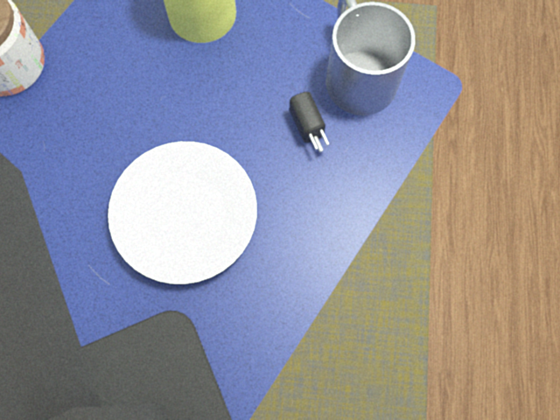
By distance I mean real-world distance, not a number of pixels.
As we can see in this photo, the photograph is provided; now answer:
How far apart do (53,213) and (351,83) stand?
0.339 m

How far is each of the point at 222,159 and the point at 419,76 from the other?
244 millimetres

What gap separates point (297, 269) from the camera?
641 mm

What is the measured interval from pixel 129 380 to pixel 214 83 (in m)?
0.332

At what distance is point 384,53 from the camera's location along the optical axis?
69.8cm

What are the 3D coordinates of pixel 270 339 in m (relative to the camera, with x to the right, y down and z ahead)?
(-0.009, 0.128, 0.621)

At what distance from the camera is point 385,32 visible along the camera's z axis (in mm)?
664

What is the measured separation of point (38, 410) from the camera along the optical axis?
35.5 centimetres

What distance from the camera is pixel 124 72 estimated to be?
706 mm

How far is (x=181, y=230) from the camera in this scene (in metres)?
0.648

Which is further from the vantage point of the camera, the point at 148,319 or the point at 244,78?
the point at 244,78

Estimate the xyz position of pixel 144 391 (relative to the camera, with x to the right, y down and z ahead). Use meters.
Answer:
(-0.130, 0.174, 0.596)

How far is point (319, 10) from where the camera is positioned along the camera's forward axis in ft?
2.397

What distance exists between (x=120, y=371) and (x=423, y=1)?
149.7cm

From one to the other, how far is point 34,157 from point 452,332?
1128 mm

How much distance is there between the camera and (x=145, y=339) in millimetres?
610

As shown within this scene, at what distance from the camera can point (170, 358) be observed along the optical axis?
60.5 centimetres

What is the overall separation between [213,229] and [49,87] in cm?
25.3

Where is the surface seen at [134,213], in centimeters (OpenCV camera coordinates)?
(-15.2, 0.3, 64.9)
